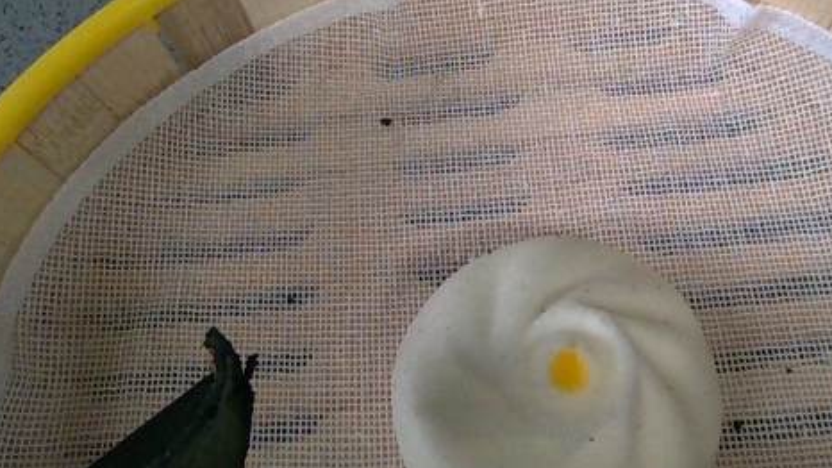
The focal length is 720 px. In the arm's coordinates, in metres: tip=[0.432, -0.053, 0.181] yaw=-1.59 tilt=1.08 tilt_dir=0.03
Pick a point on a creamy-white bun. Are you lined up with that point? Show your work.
Creamy-white bun: at (556, 397)
Where the gripper would land, going straight down: (535, 400)
Error right in the image ~ 0.003 m
Error up in the image ~ 0.000 m
Image right, in the arm's axes = (cos(yaw), sin(yaw)) = (cos(-1.59), sin(-1.59)) = (-0.019, -1.000)
Image up, in the arm's axes = (-sin(yaw), cos(yaw)) = (1.000, -0.019)
Move = error right * image right + error up * image up = 0.003 * (-0.019, -1.000) + 0.000 * (1.000, -0.019) = (0.000, -0.003) m
Target = tip + move = (0.432, -0.053) + (0.000, -0.003) = (0.432, -0.056) m
Distance to move = sqrt(0.000**2 + (-0.003)**2) = 0.003 m
Lined up (within 0.02 m)? 0.003 < 0.02, so yes
